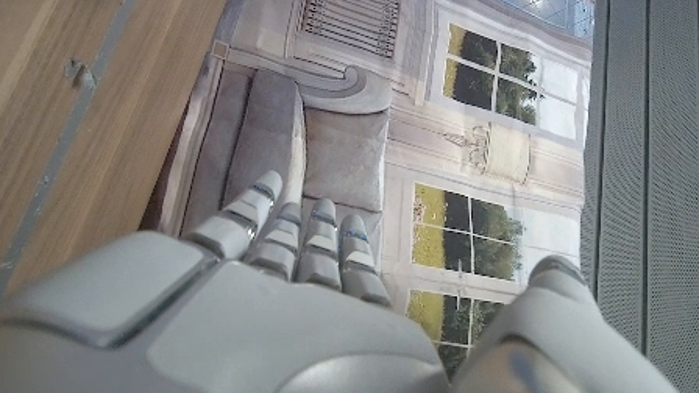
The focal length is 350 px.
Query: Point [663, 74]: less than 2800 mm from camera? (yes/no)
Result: yes
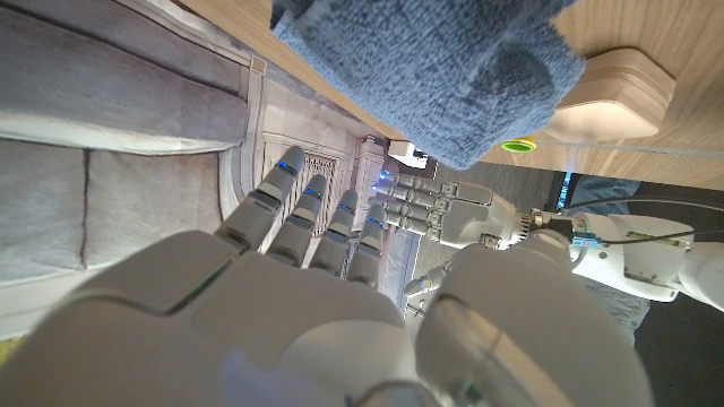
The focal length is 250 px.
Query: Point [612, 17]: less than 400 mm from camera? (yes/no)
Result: yes
